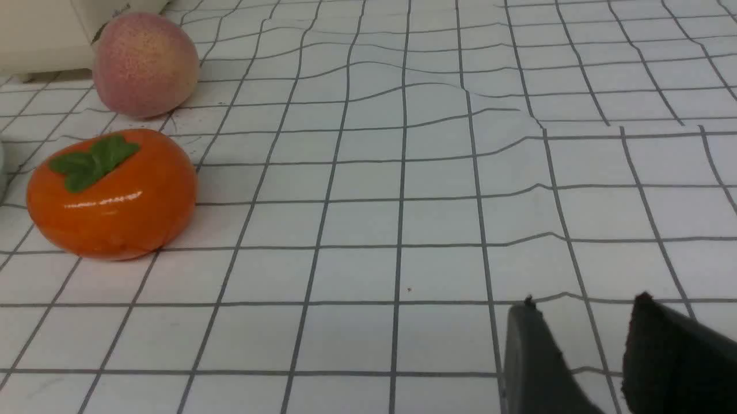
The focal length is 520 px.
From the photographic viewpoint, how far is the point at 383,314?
0.27 meters

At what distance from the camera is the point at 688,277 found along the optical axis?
0.27 m

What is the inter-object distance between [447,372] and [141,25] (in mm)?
333

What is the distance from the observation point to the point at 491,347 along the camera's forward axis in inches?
9.83

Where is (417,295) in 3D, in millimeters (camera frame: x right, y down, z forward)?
(20, 42, 276)

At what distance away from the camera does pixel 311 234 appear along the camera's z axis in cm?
31.6

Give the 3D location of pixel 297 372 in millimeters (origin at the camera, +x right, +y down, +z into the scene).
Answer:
(-39, 75, 250)

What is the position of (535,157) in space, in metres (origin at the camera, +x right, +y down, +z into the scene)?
(0.102, -0.039, 0.345)

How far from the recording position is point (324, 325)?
26.8cm

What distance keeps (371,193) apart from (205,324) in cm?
12.8

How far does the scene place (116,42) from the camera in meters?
0.38

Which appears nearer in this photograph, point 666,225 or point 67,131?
point 666,225

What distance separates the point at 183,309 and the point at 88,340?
0.162ft

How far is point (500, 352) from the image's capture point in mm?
247

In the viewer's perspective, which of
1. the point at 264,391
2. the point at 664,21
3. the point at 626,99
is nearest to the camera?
the point at 264,391

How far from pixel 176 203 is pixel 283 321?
92mm

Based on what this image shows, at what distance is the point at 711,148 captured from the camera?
13.30 inches

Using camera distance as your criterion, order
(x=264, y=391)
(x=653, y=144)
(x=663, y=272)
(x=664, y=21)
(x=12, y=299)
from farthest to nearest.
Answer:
(x=664, y=21)
(x=653, y=144)
(x=12, y=299)
(x=663, y=272)
(x=264, y=391)

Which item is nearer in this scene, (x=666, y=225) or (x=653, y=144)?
(x=666, y=225)

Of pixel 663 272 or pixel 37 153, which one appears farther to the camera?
pixel 37 153

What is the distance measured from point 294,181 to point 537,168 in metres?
0.16

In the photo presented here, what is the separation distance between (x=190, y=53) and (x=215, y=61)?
84 mm

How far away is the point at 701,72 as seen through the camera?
16.08 inches
